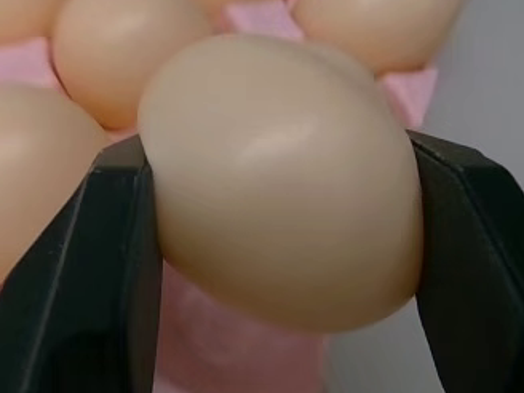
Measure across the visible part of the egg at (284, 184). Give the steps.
Real size ≈ 4.3 cm
Edges: (258, 37), (310, 329)
Apparent size = √((310 − 258)² + (329 − 37)²) = 297 px
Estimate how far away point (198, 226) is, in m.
0.084
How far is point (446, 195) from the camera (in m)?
0.081
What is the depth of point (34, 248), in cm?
7.3
